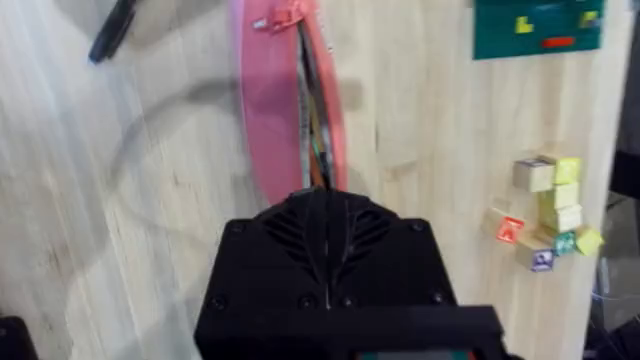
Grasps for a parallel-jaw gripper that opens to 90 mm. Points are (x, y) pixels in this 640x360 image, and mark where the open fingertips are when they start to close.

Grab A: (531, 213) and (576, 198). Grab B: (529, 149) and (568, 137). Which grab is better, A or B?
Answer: A

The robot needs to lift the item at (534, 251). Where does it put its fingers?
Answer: [[525, 212], [579, 185]]

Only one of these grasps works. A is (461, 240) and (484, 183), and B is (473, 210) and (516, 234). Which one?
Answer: B

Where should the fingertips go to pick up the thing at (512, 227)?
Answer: [[476, 246], [514, 197]]

